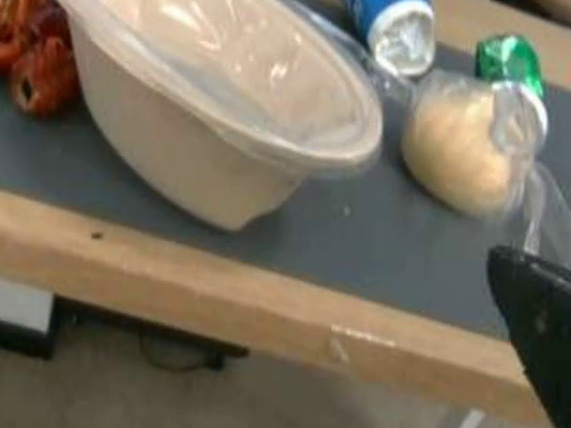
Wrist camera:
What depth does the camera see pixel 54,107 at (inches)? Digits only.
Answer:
12.7
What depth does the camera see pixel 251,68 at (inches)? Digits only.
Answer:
14.2
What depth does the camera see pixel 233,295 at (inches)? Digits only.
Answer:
11.4
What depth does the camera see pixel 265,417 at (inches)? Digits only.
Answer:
49.9
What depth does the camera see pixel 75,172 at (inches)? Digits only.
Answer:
11.9
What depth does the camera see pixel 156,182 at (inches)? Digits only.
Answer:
12.0
